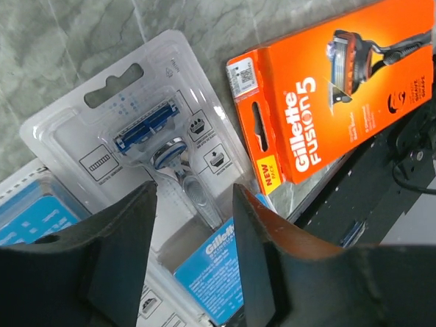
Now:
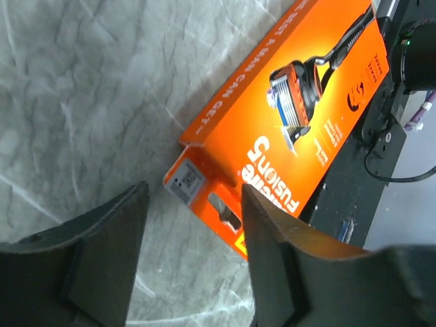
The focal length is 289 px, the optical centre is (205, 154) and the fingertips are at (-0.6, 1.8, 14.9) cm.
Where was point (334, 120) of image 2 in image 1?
[372, 109]
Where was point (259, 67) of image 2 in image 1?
[328, 21]
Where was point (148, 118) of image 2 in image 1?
[239, 19]
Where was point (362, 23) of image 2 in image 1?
[419, 42]
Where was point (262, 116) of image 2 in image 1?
[318, 61]
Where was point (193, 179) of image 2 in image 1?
[248, 79]
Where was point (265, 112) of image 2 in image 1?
[320, 59]
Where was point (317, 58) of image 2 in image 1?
[374, 44]
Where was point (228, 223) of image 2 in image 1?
[259, 137]
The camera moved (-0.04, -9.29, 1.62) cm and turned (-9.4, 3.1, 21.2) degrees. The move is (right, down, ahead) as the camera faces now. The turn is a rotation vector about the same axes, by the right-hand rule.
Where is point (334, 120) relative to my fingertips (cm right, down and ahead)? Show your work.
Match in image 1: (372, 109)
Lens distortion: small
Without the rotation = (372, 109) rotated by (9.4, -3.1, -21.2) degrees = (324, 4)
Parallax in y = 4 - 120 = -116 px
Pixels from centre = 4 - 154 = -150 px
Depth = (focal length * move down - pixels from centre * move ahead) / parallax = (289 * (-9.29) - (-150) * 1.62) / (-116) = (-2684.81 - (-243)) / (-116) = -2441.81 / (-116) = 21.1 cm
Right of the camera = (x - centre x) * depth / focal length = (334 - 205) * 21.1 / 289 = 9.4 cm
Down from the camera = (y - centre y) * depth / focal length = (120 - 154) * 21.1 / 289 = -2.5 cm
Offset = (right, down, depth) - fingertips = (9.4, -2.5, 21.1) - (-0.6, 1.8, 14.9) = (10.0, -4.3, 6.2) cm
Would the fingertips close on that exact spot? no
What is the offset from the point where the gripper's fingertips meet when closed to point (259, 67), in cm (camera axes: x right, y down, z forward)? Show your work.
Match in image 1: (328, 21)
Lens distortion: small
Without the rotation = (328, 21) rotated by (9.4, -3.1, -21.2) degrees = (252, -75)
Parallax in y = -75 - 67 = -142 px
Pixels from centre = -75 - 154 = -229 px
Depth = (focal length * move down - pixels from centre * move ahead) / parallax = (289 * (-9.29) - (-229) * 1.62) / (-142) = (-2684.81 - (-370.98)) / (-142) = -2313.83 / (-142) = 16.3 cm
Right of the camera = (x - centre x) * depth / focal length = (259 - 205) * 16.3 / 289 = 3.0 cm
Down from the camera = (y - centre y) * depth / focal length = (67 - 154) * 16.3 / 289 = -4.9 cm
Offset = (right, down, depth) - fingertips = (3.0, -4.9, 16.3) - (-0.6, 1.8, 14.9) = (3.6, -6.7, 1.4) cm
Would the fingertips close on that exact spot? no
